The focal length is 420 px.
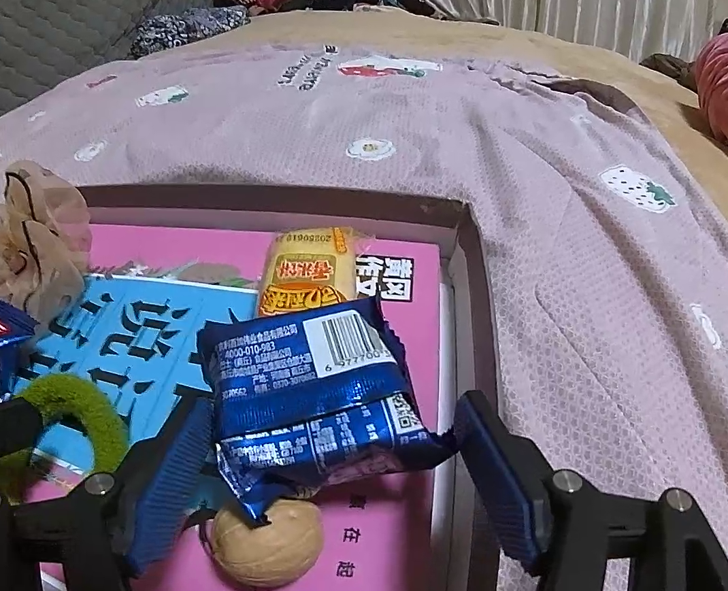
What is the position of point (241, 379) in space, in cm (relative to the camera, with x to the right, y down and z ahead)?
(-3.6, 2.5, 11.8)

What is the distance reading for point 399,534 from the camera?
0.126 metres

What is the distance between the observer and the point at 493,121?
1.159 ft

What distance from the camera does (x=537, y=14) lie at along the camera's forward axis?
5.927ft

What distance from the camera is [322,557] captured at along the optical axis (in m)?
0.119

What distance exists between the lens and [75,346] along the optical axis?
0.178 meters

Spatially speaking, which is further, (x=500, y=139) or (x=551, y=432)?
(x=500, y=139)

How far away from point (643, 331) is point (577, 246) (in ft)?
0.229

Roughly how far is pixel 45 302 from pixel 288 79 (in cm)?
39.8

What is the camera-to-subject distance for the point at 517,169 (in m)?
0.284

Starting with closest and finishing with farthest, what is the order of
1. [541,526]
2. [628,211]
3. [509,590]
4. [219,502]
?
[541,526] < [509,590] < [219,502] < [628,211]

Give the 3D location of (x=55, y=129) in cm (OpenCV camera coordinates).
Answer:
(-38.2, -20.8, 38.6)

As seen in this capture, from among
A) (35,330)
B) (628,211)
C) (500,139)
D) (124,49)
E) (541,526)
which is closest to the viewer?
(541,526)

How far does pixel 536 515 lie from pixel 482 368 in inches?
3.49

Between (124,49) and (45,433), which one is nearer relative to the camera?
(45,433)

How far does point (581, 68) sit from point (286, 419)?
0.934 metres

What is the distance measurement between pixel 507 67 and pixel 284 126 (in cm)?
39.6

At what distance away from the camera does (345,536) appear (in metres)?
0.125

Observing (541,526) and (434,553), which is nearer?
(541,526)

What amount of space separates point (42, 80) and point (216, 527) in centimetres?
95.1

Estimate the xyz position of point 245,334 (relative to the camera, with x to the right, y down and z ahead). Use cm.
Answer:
(-3.7, 1.2, 12.7)

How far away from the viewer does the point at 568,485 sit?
72 mm

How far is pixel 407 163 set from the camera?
0.954 ft
